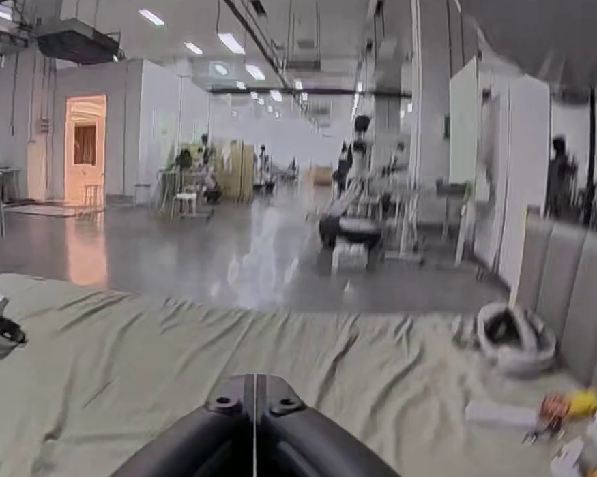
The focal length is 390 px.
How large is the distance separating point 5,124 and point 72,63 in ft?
6.345

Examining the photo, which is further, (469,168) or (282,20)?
(282,20)

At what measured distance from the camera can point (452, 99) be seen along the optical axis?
4.428 m

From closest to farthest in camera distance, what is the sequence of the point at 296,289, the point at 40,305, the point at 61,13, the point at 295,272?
1. the point at 40,305
2. the point at 296,289
3. the point at 295,272
4. the point at 61,13

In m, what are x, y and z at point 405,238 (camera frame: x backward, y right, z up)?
(-4.566, 1.287, -0.002)

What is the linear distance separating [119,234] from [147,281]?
6.563ft

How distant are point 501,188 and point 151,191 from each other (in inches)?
236.43

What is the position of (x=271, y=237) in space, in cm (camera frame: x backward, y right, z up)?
(-505.3, -34.5, 1.2)

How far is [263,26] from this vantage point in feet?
25.083

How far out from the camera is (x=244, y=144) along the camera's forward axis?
725.6 centimetres

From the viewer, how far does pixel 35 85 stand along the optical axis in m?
6.183

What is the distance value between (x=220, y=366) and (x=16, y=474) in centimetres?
50.4

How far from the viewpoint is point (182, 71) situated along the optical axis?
24.569 ft

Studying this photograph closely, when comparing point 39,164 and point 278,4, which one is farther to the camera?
point 278,4

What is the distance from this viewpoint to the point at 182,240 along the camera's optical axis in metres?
4.642

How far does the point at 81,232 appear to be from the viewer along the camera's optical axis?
4633mm

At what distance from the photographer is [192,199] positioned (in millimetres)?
5792

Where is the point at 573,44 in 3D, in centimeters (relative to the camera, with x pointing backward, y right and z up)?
(-91.9, 87.4, 57.9)

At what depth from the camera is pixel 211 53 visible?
7.346m

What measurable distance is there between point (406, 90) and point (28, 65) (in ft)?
24.993

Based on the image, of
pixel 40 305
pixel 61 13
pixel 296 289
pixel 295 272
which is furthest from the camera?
pixel 61 13

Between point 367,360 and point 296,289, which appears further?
point 296,289

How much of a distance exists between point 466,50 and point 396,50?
5.375ft
